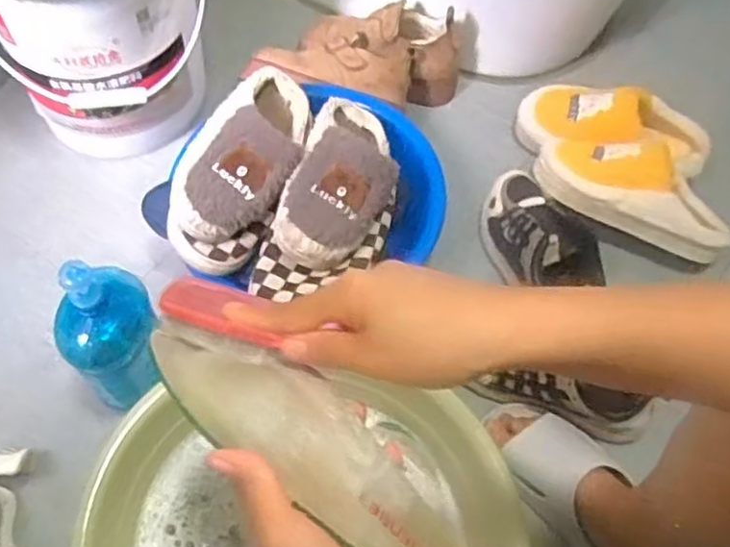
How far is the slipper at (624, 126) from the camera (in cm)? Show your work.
Opposite edges: (517, 108), (710, 141)
Real size across the view: about 26.6 cm
Size in pixels = sqrt((710 - 517)^2 + (141 - 108)^2) = 196 px
Focal length: about 670 px
Distance = focal length * real size / size in pixels = 670 * 26.6 / 196 = 90.9 cm
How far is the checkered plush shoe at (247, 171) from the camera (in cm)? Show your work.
Opposite edges: (283, 73), (187, 265)
Real size across the view: about 25.5 cm
Size in pixels = sqrt((283 - 187)^2 + (265 - 73)^2) = 215 px
Distance = focal length * real size / size in pixels = 670 * 25.5 / 215 = 79.5 cm
